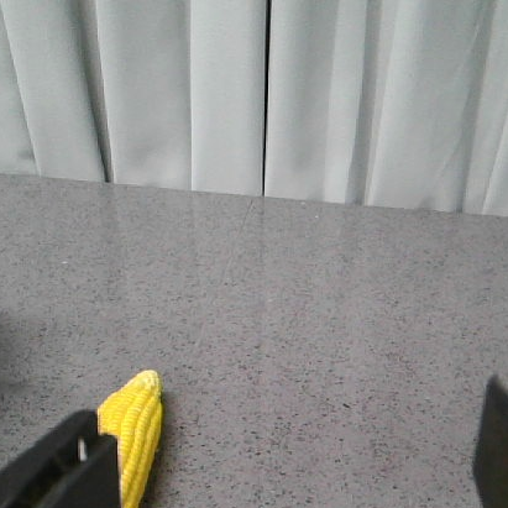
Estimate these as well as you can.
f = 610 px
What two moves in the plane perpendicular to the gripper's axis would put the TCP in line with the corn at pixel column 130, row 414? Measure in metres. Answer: 0.096 metres left and 0.133 metres down
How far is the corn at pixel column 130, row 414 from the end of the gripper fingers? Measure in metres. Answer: 0.272 metres
